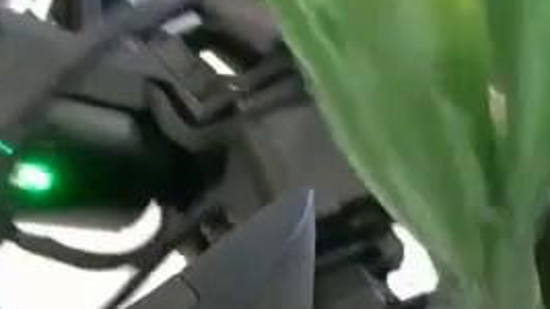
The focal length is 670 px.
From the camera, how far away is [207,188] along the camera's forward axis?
0.713 ft

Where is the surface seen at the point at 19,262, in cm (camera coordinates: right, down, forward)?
(-13.0, 5.5, 37.4)

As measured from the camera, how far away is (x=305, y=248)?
0.092 metres

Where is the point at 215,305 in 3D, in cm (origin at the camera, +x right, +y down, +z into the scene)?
(-0.6, 1.5, 7.0)

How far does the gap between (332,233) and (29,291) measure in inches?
8.90

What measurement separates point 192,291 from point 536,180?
5.7cm

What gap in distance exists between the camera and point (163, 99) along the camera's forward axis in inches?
8.55

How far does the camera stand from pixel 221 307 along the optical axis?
69 mm

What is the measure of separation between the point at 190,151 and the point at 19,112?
1.98 inches

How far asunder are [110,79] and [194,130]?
0.104 feet

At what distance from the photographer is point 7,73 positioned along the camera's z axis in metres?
0.212

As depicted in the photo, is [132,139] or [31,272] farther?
[31,272]

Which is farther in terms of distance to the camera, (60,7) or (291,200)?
(60,7)

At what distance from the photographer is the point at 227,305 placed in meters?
0.069

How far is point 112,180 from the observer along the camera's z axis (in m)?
0.223

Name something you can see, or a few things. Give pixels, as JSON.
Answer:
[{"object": "green stems", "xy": [485, 97]}]

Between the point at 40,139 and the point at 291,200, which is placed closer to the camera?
the point at 291,200

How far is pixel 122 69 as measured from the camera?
0.219 metres
